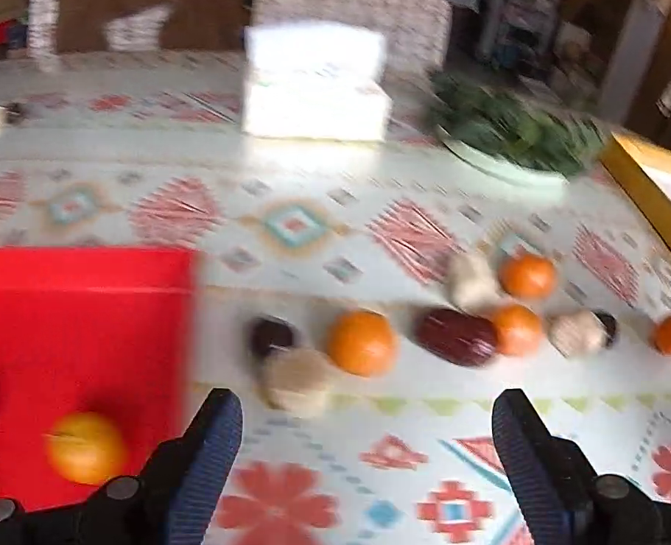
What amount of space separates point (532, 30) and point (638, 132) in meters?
1.623

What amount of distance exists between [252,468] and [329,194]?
0.786 ft

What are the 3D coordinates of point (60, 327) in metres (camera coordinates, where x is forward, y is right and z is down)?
(0.235, -0.166, 0.032)

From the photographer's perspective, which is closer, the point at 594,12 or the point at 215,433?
the point at 215,433

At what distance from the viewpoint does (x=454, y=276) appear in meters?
0.294

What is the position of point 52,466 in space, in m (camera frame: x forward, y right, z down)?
(0.174, -0.139, 0.093)

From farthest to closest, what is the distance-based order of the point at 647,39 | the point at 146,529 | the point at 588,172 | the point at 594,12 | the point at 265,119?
the point at 594,12 > the point at 647,39 > the point at 588,172 > the point at 265,119 > the point at 146,529

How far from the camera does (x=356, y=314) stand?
0.241m

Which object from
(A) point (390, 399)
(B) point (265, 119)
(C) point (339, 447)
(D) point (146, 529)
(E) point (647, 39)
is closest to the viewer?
(D) point (146, 529)

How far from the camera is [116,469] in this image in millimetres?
170

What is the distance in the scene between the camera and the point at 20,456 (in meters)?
0.172

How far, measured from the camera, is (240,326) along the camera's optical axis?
26.1 cm

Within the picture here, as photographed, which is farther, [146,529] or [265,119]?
[265,119]

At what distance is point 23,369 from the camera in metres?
0.209

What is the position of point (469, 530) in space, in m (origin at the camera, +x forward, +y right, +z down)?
(0.185, 0.062, 0.124)

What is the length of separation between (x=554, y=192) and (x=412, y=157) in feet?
0.531

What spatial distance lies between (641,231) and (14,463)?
22.70 inches

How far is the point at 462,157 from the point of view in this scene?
46.1 centimetres

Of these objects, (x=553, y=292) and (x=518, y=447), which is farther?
(x=553, y=292)

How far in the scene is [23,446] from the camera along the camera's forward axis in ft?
0.580

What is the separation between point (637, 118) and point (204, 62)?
2.771 metres

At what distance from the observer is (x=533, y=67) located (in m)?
3.362

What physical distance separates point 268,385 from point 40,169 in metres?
0.325
